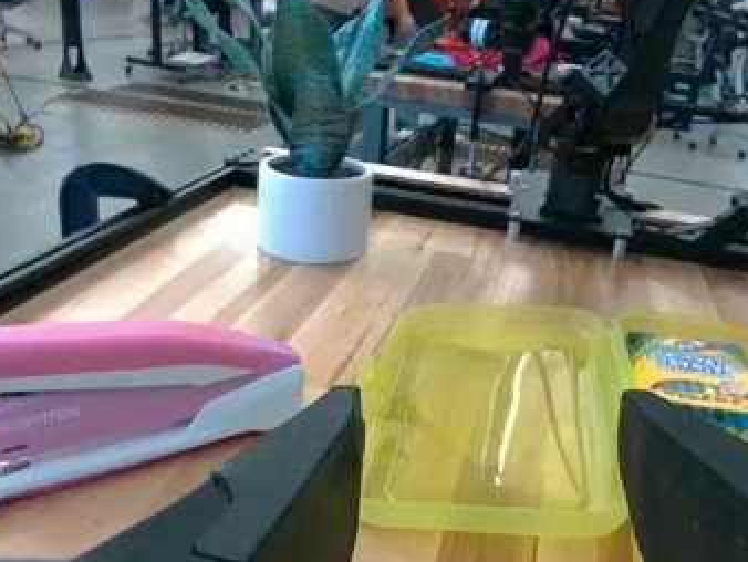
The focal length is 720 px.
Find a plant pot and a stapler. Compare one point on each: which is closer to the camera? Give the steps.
Plant pot: pixel (313, 209), depth: about 58.6 cm
Stapler: pixel (96, 394), depth: about 31.9 cm
Depths: 31.9 < 58.6
Closer: stapler
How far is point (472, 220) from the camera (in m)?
0.75
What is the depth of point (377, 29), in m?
0.61
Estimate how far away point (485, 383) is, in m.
0.46
